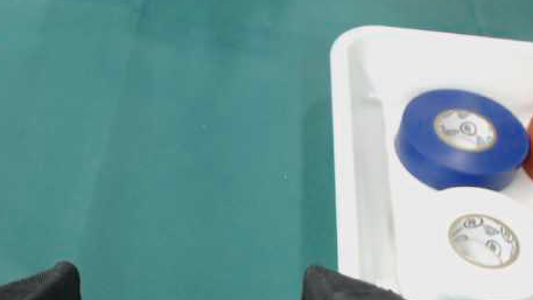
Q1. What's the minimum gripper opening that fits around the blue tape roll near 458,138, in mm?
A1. About 76mm.

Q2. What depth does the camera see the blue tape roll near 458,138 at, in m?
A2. About 0.44m.

